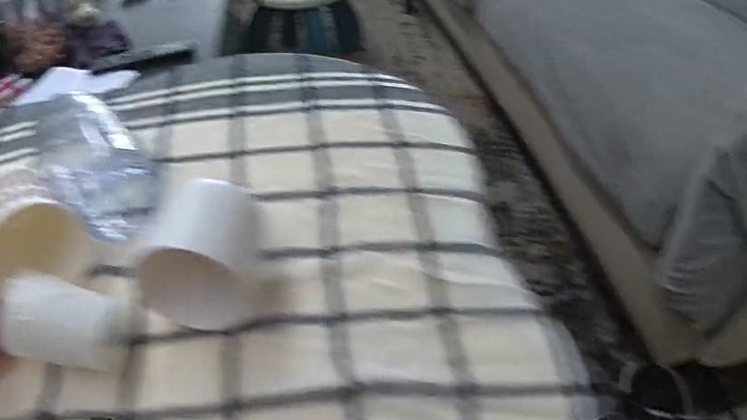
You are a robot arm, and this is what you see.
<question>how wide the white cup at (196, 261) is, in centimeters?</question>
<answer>6.4cm</answer>
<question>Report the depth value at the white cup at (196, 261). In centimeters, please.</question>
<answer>26.3cm</answer>
